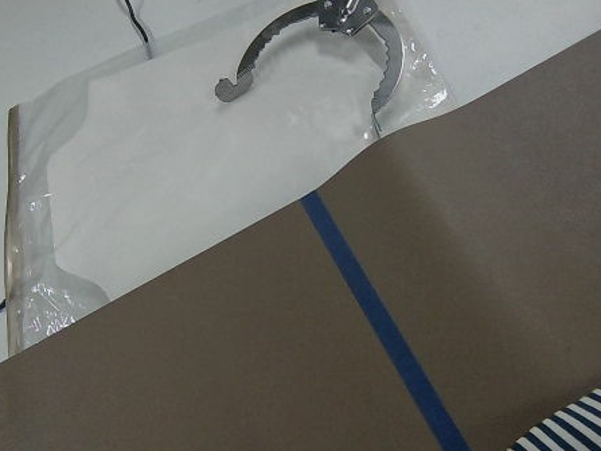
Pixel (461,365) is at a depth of 27.7 centimetres.
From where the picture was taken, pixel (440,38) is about 50.1 centimetres away.
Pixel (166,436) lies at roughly 29.7 centimetres from the camera.
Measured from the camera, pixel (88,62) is 59.7 centimetres away.
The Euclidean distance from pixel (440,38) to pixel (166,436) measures 36.7 centimetres.
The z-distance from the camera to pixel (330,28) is 51.0 centimetres.
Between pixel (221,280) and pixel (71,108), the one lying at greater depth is pixel (71,108).
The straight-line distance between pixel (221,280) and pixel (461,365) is 12.8 centimetres.
